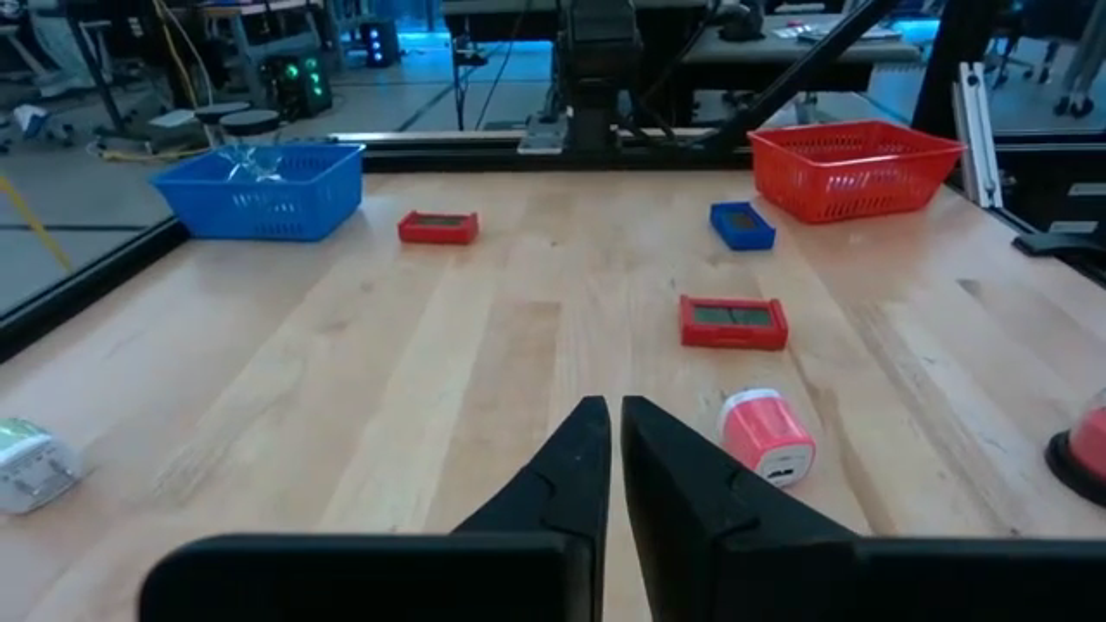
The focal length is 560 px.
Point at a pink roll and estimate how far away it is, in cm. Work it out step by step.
Position in the image: (766, 437)
Opposite edges: (728, 398), (804, 473)
Size in pixels = sqrt((804 - 728)^2 + (473 - 398)^2) = 107 px
Real size ≈ 4.5 cm
Distance from the camera = focal length * real size / size in pixels = 560 * 4.5 / 107 = 23.6 cm
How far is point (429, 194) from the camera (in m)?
0.582
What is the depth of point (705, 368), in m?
0.323
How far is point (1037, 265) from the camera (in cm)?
41.3
